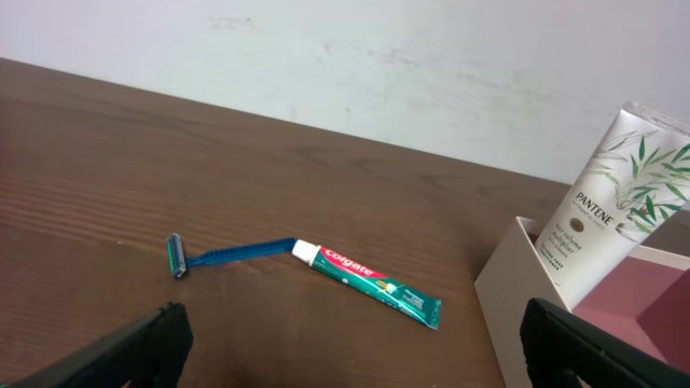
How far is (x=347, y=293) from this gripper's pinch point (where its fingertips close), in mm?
231

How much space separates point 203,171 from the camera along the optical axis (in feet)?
1.396

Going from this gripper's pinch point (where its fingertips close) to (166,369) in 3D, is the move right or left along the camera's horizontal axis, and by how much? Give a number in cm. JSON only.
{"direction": "left", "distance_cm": 4.3}

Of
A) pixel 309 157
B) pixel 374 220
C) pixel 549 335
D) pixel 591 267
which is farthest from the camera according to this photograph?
pixel 309 157

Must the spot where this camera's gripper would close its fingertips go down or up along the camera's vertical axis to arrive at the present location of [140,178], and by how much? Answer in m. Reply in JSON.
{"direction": "up", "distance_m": 0.052}

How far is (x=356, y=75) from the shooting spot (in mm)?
565

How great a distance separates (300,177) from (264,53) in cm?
22.5

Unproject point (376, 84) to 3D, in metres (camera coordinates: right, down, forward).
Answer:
(0.046, -0.180, 0.572)

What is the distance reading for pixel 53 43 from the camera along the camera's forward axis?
1.788 feet

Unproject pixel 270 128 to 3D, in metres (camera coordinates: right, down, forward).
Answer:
(-0.127, -0.108, 0.569)

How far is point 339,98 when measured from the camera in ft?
1.919

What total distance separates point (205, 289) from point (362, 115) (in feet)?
1.328

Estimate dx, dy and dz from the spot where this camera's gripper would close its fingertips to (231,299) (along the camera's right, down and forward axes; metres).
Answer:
(-0.095, 0.051, 0.190)

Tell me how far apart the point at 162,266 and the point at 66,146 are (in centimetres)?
23.5

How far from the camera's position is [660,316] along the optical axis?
352 millimetres

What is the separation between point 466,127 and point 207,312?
50.7 centimetres

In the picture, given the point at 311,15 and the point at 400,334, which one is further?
the point at 311,15

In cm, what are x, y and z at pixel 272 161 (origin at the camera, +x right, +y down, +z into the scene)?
(-10.6, -4.7, 48.6)

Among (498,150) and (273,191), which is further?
(498,150)

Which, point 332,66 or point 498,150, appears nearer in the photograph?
point 332,66

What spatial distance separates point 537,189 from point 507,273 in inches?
14.38

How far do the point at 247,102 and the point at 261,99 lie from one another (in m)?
0.025

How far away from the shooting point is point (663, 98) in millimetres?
577

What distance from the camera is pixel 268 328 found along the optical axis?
272 millimetres

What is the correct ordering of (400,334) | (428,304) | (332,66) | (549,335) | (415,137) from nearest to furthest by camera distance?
(549,335), (400,334), (428,304), (332,66), (415,137)

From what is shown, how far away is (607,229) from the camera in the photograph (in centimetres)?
24.2

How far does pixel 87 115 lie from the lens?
1.553ft
